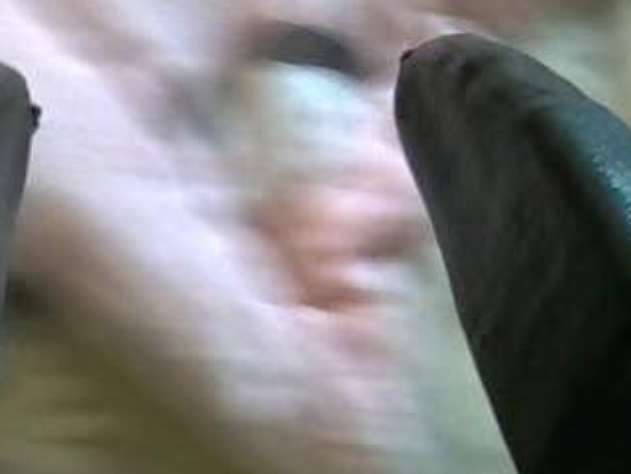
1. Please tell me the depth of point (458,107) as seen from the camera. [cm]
8.7
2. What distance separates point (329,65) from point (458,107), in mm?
116
